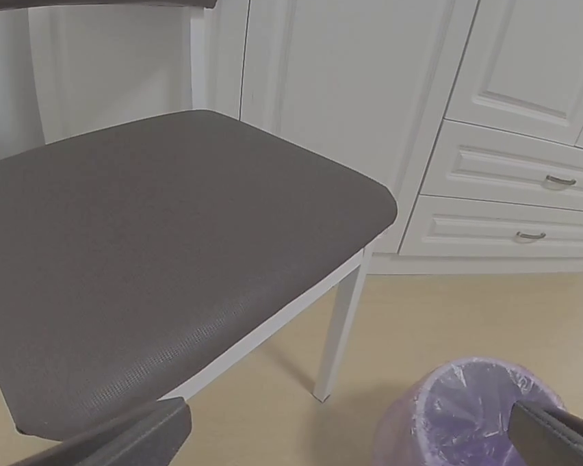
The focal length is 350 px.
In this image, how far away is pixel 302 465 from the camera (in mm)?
523

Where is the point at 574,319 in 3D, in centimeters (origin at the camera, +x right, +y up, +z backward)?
(82.0, -25.9, -82.0)

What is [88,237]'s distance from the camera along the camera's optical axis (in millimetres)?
270

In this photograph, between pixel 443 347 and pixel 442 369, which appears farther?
pixel 443 347

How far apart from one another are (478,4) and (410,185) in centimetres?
40.0

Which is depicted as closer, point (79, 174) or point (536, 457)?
point (536, 457)

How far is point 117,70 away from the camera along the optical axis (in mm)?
570

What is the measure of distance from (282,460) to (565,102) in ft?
3.083

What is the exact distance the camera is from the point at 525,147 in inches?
27.33

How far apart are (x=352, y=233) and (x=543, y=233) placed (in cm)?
85.6

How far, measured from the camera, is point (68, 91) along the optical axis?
0.581 m

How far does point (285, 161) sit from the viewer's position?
0.411 meters

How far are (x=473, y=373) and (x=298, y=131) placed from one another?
0.517 meters

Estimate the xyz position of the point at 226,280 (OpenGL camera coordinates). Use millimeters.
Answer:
(-46, -33, -249)

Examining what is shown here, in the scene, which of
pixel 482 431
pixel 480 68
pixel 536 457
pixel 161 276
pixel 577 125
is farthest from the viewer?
pixel 577 125

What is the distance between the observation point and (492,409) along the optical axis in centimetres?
42.4

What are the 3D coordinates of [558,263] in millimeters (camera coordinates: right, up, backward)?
(861, -103, -952)

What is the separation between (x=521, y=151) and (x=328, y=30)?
1.698 ft

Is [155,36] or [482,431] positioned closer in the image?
[482,431]

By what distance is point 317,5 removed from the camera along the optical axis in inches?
20.86

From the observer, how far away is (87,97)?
0.592m

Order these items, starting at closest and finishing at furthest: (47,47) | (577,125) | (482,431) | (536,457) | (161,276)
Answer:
(536,457) → (161,276) → (482,431) → (47,47) → (577,125)

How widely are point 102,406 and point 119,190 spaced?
0.214 meters
